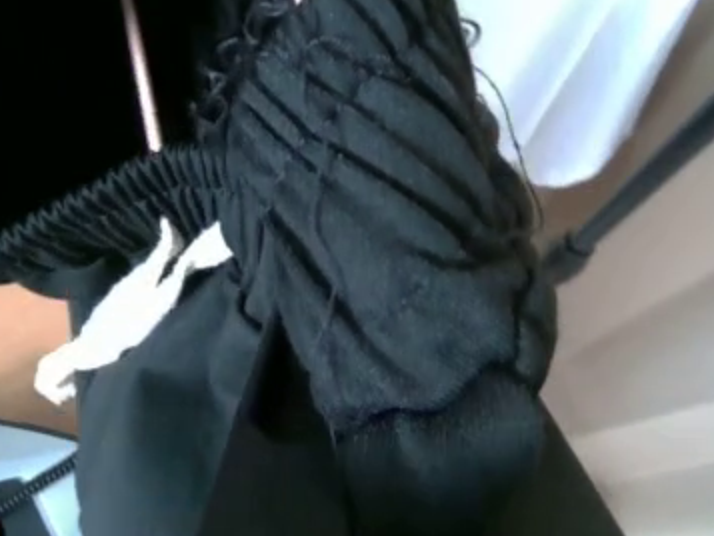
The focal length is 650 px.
Q: Can you tell how far pixel (x=621, y=121) is from the camera? No need to be exact.
A: 57 cm
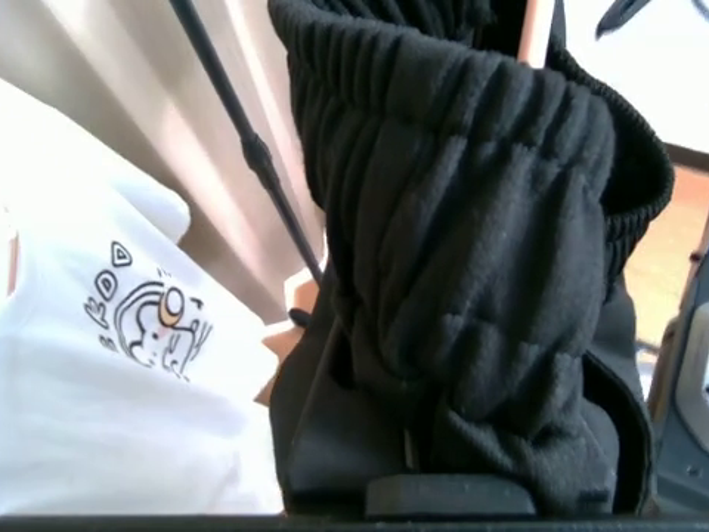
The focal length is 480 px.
Q: Can you tell how far pixel (x=653, y=39) is from the camera? No need to be exact.
A: 117 cm
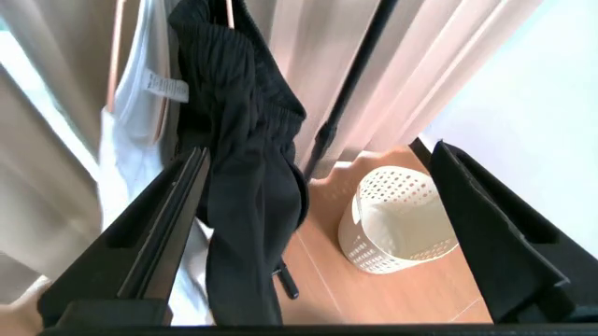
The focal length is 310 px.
Q: Can you tell how far pixel (x=348, y=301) is from the camera? No need to be exact.
A: 122 cm
